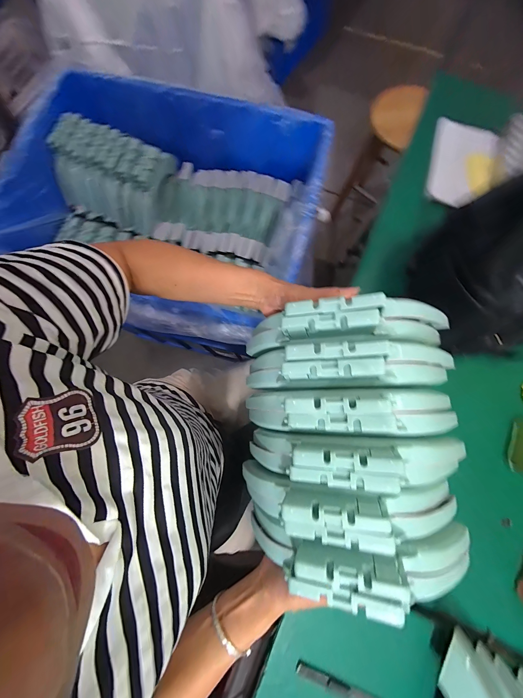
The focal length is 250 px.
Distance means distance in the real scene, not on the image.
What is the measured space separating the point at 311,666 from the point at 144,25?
1.580 m

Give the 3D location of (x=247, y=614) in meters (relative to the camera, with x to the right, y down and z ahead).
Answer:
(-0.016, 0.300, 0.283)

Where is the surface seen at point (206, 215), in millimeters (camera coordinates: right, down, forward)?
(-160, -386, 724)

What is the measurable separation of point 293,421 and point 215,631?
0.270 metres

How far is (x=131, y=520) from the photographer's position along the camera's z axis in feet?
0.734

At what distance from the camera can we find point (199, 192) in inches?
29.47

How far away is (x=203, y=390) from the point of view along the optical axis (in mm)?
607

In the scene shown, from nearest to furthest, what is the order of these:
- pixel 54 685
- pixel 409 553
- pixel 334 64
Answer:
pixel 54 685 < pixel 409 553 < pixel 334 64

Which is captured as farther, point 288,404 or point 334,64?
point 334,64

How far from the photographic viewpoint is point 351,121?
1440 mm

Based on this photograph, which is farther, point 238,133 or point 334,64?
point 334,64

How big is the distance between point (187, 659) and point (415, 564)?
27.1 centimetres

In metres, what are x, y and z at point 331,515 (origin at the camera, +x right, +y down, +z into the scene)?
(0.066, 0.155, 0.235)

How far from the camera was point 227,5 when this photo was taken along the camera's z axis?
76.7 cm

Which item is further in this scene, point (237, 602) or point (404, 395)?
point (237, 602)

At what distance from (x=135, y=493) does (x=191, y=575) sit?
4.01 inches

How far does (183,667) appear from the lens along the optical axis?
0.276 metres

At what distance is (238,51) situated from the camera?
0.872 m

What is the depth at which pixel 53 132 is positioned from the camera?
0.597 metres

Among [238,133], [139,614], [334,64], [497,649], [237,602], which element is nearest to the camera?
[139,614]

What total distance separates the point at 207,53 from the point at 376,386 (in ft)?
4.127

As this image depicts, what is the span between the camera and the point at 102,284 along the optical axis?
275 millimetres

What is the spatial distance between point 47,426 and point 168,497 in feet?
0.438
